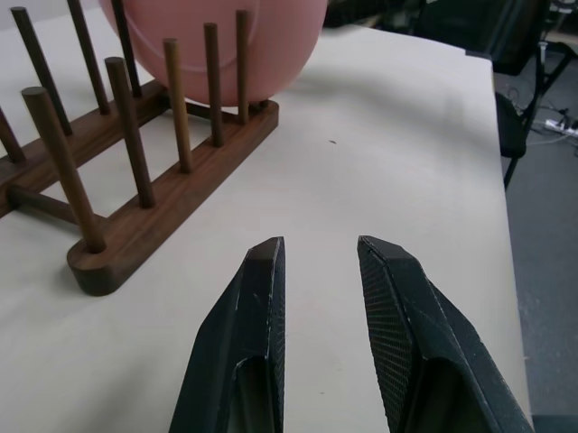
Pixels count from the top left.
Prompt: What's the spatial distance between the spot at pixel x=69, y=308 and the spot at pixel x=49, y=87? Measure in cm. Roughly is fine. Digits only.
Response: 14

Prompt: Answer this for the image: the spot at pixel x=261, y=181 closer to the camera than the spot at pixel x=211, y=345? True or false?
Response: false

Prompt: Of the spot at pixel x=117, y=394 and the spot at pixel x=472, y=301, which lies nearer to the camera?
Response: spot at pixel x=117, y=394

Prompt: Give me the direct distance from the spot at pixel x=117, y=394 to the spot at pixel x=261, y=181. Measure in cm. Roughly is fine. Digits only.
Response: 16

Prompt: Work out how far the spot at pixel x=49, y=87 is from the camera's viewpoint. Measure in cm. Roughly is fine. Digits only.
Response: 22

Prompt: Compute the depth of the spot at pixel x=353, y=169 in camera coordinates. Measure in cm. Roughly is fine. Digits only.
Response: 28

